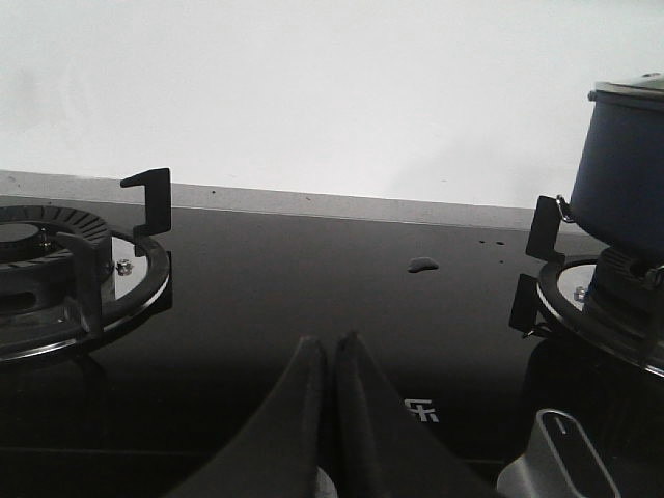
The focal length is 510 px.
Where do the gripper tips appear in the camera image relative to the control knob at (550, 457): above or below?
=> Above
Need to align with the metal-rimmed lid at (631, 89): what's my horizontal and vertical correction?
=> Right 16.7 cm, then up 4.4 cm
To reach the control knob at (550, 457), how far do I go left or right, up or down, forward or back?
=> Right 7.5 cm, then down 6.2 cm, then forward 3.9 cm
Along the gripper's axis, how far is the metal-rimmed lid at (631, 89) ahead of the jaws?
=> Approx. 19.2 cm
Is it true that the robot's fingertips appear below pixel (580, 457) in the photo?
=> No
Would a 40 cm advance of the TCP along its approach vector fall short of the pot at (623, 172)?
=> No
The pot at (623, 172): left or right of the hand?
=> Right
